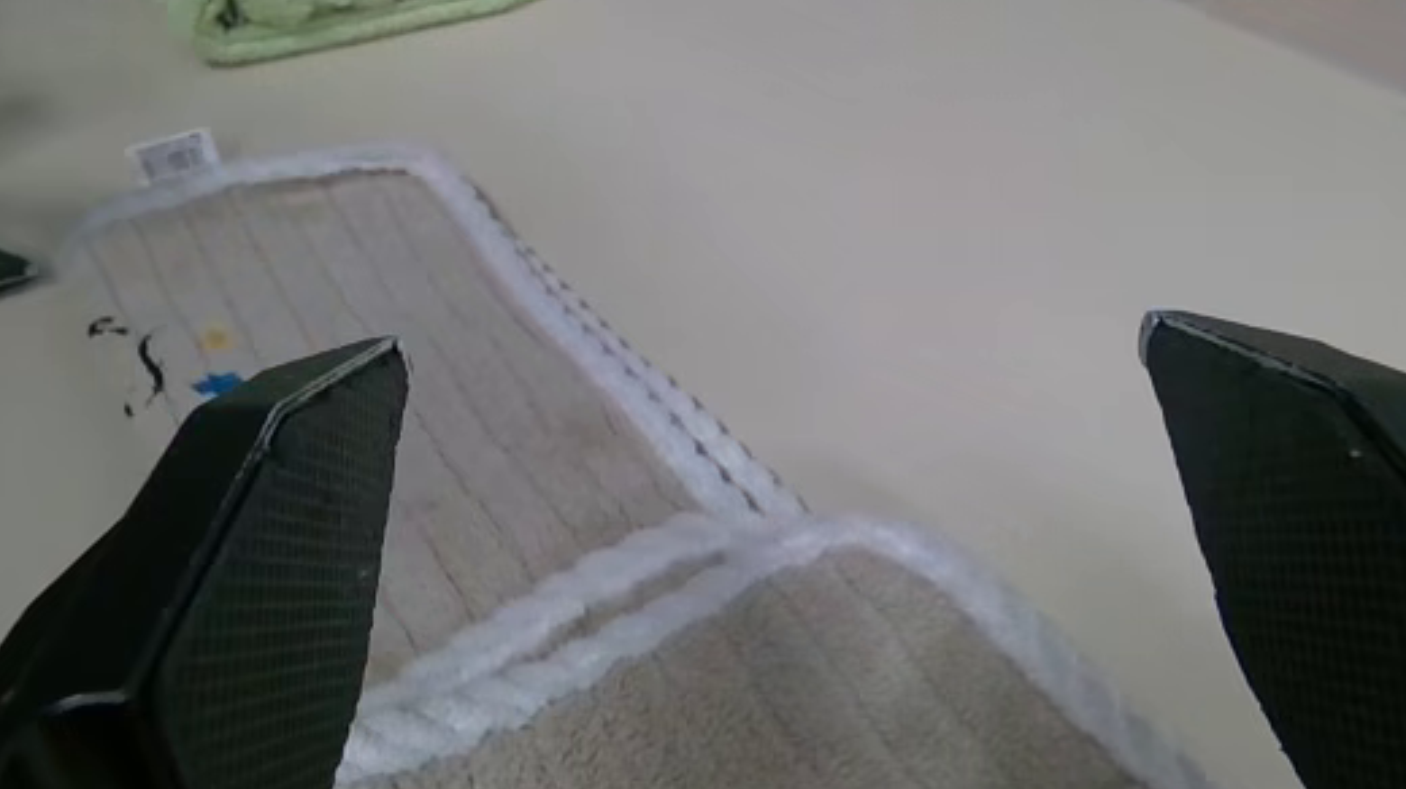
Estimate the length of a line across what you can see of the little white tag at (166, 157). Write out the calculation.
True size ≈ 2.5 cm
Edges: (137, 166), (215, 144)
Apparent size = √((215 - 137)² + (166 - 144)²) = 81 px
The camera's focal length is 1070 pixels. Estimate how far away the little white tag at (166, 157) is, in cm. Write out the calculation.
Distance = focal length × true size / apparent size = 1070 × 2.5 / 81 = 33.0 cm
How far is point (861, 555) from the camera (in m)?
0.218
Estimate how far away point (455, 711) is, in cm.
18.7
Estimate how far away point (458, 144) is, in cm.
35.9
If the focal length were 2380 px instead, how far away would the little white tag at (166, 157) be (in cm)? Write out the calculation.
Distance = focal length × true size / apparent size = 2380 × 2.5 / 81 = 73.5 cm
